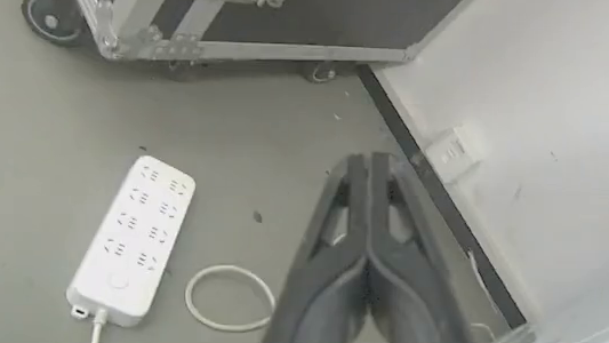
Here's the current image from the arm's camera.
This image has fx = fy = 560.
<question>How far does the camera sit from the white power strip at pixel <134, 242>, in centimeters?</question>
<answer>80.8 centimeters</answer>
<question>Checking: how far is the spot at pixel <189, 337> from my camera right now, in centimeters?</question>
<answer>79.5 centimeters</answer>
<question>Which is the closer of the two, the spot at pixel <205, 249> or the spot at pixel <99, 272>?</question>
<answer>the spot at pixel <99, 272></answer>
<question>please estimate depth for the spot at pixel <81, 174>
Give it in centimeters.</question>
<answer>86.6 centimeters</answer>
<question>Which object lies further away from the lens, the spot at pixel <121, 154> or the spot at pixel <30, 320>?</question>
<answer>the spot at pixel <121, 154></answer>
<question>i need the depth for the spot at pixel <259, 271>
Give it in centimeters.</question>
<answer>92.3 centimeters</answer>
